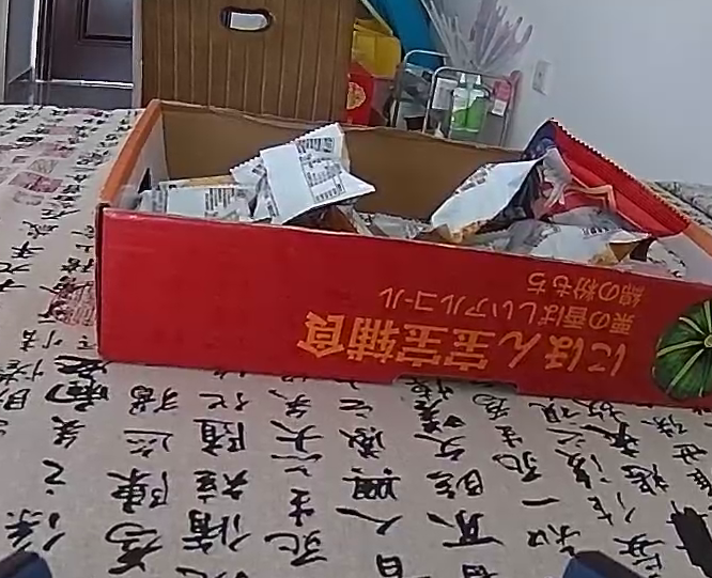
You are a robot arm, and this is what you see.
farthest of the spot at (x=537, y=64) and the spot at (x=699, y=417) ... spot at (x=537, y=64)
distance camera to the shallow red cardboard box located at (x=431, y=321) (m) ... 0.338
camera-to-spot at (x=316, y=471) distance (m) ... 0.286
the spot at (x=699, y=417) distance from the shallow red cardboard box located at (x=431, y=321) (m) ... 0.155
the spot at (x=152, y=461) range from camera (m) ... 0.272
